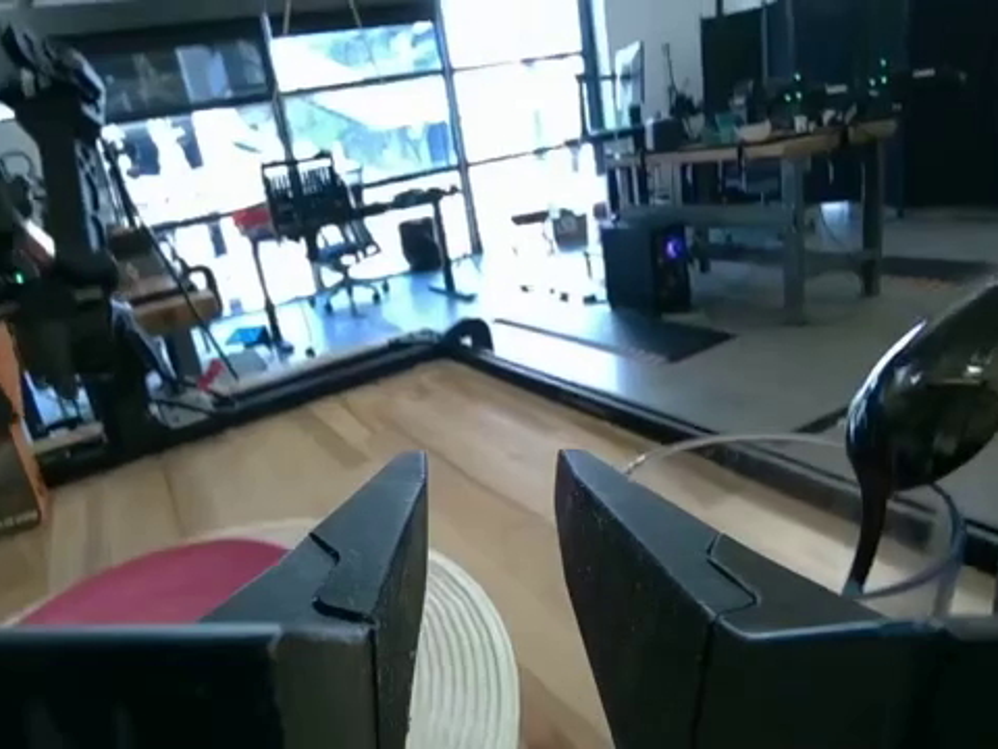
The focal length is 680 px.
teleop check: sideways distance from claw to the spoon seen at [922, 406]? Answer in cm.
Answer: right 12.3 centimeters
